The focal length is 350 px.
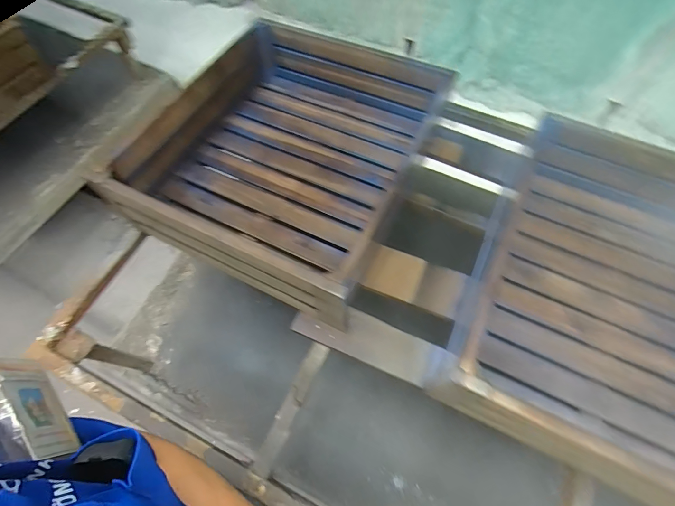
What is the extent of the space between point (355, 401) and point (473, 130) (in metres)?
0.734

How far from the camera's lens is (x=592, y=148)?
0.669 m

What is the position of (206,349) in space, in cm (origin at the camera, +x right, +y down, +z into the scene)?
(-37.1, 27.4, 99.4)

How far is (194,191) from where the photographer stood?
2.578 ft

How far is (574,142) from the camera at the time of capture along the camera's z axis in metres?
0.670

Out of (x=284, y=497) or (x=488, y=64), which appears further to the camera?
(x=488, y=64)

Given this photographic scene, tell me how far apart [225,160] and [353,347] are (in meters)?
0.508

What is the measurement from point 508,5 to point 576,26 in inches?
11.69

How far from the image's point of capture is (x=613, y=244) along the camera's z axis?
704mm

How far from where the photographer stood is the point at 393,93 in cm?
82.1

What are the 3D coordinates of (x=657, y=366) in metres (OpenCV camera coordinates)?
(0.547, 0.194, 0.600)

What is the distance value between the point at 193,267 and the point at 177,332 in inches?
7.80

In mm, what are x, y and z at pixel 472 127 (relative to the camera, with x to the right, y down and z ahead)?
(330, -308, 859)

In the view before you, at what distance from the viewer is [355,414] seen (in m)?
0.878

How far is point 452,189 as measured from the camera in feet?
3.623

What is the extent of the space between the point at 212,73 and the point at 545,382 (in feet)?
2.922

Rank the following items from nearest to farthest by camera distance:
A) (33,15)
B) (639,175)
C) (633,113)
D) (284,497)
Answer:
(284,497)
(639,175)
(33,15)
(633,113)

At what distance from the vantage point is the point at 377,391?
88.6 centimetres

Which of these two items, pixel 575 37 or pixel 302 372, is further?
pixel 575 37

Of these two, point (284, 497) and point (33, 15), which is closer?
point (284, 497)

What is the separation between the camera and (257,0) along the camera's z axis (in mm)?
1976

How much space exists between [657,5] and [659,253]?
1239 millimetres

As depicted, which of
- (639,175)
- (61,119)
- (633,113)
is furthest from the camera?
(633,113)
